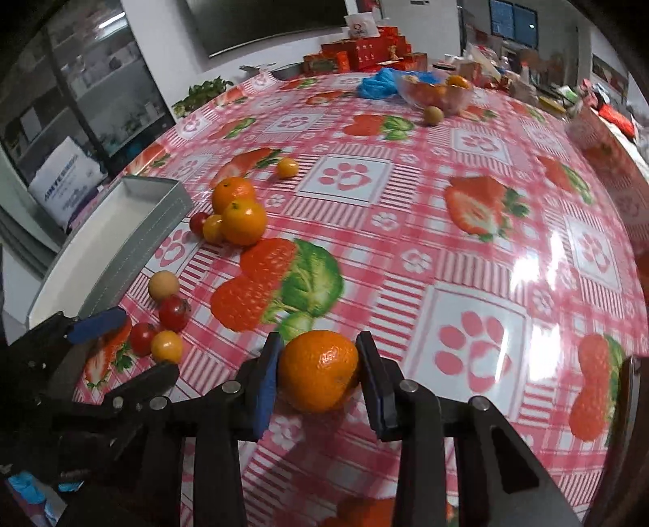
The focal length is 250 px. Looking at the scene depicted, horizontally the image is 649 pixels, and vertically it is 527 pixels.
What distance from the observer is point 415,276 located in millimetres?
146

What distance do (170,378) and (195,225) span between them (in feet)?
0.43

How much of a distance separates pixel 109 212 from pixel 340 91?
0.46m

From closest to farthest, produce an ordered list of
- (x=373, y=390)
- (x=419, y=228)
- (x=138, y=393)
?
1. (x=373, y=390)
2. (x=138, y=393)
3. (x=419, y=228)

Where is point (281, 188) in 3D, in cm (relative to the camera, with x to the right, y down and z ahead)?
(-3.4, -8.3, 22.2)

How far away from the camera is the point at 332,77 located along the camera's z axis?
0.45m

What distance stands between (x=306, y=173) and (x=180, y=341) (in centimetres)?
18.5

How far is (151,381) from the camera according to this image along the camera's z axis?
0.11 metres

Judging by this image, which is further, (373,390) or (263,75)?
(263,75)

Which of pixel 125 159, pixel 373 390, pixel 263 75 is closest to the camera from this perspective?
pixel 373 390

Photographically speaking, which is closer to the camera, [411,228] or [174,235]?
[411,228]

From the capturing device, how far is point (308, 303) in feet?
0.49

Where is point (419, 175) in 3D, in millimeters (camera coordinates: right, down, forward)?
(91, -91, 198)

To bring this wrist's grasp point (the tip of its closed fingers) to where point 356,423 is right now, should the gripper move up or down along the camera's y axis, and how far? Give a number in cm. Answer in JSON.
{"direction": "down", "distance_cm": 3.7}

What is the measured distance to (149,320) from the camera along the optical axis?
0.556 feet

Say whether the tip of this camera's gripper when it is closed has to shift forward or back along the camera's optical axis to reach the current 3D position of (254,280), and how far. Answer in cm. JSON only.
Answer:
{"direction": "forward", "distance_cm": 3.9}

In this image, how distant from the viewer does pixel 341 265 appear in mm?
161

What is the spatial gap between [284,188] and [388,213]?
100mm

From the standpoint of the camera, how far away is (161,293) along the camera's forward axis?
15.9cm

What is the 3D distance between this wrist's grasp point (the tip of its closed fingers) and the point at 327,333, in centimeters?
2.6

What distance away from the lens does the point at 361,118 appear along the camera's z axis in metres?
0.28

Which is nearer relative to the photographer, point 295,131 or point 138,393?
point 138,393

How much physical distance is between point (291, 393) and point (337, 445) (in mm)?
41

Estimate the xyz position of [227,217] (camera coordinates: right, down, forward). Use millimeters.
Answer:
(-63, -42, 164)

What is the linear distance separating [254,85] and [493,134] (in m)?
0.55

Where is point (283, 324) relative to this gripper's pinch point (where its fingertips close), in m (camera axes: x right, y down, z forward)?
(-0.022, -0.008, 0.017)

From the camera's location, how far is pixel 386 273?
0.15 m
